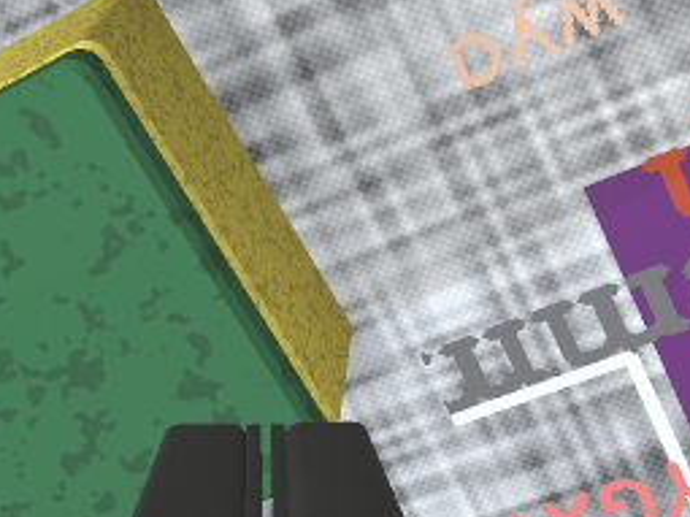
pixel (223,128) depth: 19.8 cm
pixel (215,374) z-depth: 17.8 cm
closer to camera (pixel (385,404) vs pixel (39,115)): pixel (39,115)
